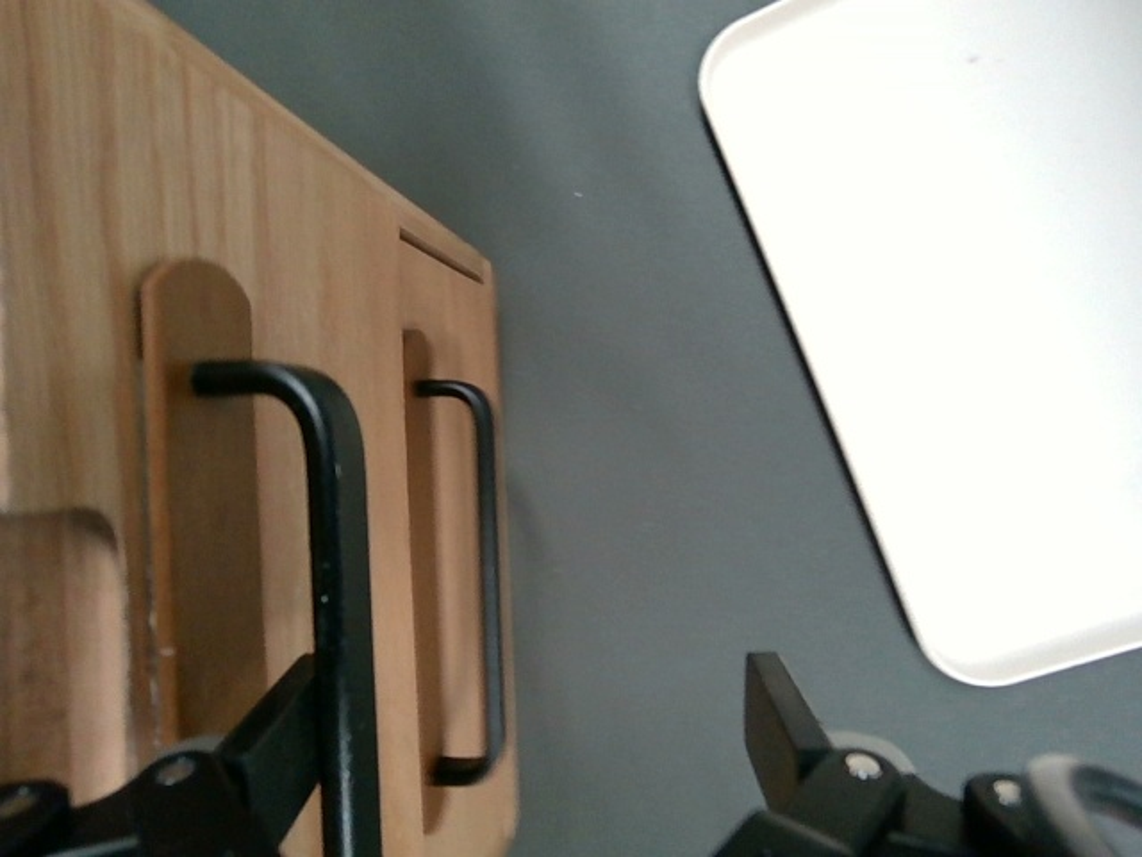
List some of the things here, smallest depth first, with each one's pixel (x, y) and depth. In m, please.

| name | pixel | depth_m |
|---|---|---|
| wooden box with handles | [161, 213] | 0.149 |
| white tray | [943, 199] | 0.355 |

